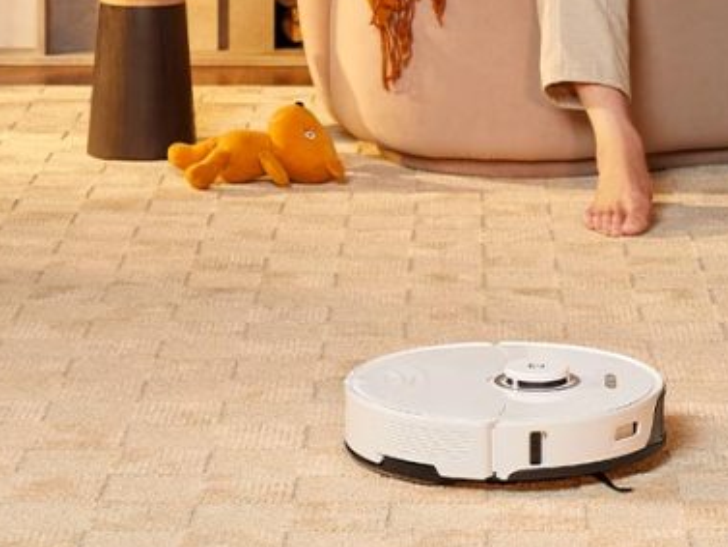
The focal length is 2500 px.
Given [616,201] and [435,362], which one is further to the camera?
[616,201]

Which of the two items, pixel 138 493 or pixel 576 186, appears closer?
pixel 138 493

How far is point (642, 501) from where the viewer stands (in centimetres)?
237

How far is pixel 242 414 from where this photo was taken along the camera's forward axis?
2.67 m

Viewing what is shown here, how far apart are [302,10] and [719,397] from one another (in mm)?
1632

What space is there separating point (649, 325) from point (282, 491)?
77 centimetres

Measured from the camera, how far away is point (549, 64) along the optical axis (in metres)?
3.75

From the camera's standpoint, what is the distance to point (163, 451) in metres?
2.54

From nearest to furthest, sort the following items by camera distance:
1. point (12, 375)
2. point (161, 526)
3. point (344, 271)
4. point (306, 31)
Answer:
1. point (161, 526)
2. point (12, 375)
3. point (344, 271)
4. point (306, 31)

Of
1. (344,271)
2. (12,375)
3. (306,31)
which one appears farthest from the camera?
(306,31)

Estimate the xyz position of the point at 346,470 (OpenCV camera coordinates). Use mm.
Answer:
(-17, 194, 2476)

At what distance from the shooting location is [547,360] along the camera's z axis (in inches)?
99.4

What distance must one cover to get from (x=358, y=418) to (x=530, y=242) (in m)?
1.08

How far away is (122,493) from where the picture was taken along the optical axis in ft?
7.90

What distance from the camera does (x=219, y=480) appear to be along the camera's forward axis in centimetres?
245

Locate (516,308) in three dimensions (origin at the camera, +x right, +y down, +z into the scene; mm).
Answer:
(191, 43, 3123)

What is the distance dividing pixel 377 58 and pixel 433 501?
5.57ft

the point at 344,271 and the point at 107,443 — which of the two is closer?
the point at 107,443

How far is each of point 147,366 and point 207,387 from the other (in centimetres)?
12

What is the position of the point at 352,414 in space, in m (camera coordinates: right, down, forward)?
(-0.01, 0.14, 2.48)

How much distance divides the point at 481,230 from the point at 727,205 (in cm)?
41

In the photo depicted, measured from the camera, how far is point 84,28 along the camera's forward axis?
5.44 m

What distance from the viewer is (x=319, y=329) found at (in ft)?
9.92
